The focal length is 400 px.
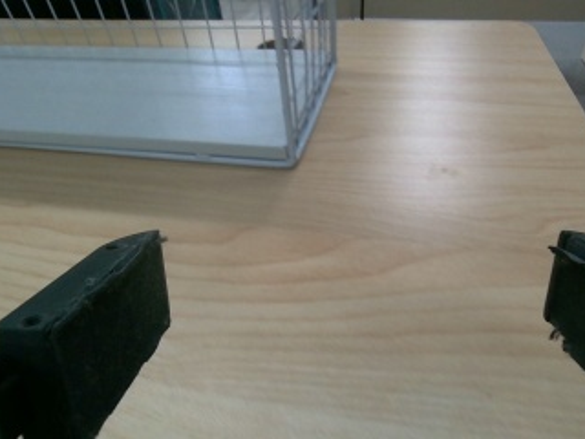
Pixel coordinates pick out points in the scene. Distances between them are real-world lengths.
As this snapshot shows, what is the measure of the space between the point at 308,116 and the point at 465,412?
0.20 metres

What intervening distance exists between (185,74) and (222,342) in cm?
23.9

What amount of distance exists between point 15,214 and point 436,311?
23.6 cm

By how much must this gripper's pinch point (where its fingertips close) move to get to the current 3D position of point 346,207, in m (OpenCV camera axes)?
(0.012, -0.013, 0.104)

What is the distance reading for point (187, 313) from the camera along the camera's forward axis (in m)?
0.18

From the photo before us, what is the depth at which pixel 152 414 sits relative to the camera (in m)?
0.15

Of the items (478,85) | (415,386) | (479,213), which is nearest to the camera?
(415,386)

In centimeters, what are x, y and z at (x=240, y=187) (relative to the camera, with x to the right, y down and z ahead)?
(-3.0, -1.9, 23.7)

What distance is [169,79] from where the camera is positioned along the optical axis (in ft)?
1.05

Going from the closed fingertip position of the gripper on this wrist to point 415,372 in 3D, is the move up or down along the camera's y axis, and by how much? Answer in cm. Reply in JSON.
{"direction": "down", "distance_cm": 5.1}

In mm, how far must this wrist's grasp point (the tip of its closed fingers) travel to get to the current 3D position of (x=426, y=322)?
71

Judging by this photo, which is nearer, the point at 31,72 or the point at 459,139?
the point at 459,139

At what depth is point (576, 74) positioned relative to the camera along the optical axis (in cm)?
172.1

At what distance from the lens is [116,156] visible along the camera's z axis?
0.27 m

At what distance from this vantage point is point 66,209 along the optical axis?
0.24 m

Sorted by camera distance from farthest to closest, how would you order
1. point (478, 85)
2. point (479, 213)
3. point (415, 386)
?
1. point (478, 85)
2. point (479, 213)
3. point (415, 386)

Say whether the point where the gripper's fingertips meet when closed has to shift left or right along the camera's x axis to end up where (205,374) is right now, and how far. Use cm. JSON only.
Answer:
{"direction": "left", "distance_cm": 5.1}

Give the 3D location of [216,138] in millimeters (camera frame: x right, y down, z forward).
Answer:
(-47, -51, 252)

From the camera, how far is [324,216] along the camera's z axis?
0.21 metres

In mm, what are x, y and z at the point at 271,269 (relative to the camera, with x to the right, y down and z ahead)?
(-10, 24, 190)

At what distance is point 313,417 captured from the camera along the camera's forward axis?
0.14 meters

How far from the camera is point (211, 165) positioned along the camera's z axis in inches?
10.02

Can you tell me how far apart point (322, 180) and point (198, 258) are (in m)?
0.08

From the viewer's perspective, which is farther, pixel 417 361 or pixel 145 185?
pixel 145 185

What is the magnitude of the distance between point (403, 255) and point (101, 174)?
0.19m

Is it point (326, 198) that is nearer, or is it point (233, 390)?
point (233, 390)

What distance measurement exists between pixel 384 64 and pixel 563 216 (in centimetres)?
21.1
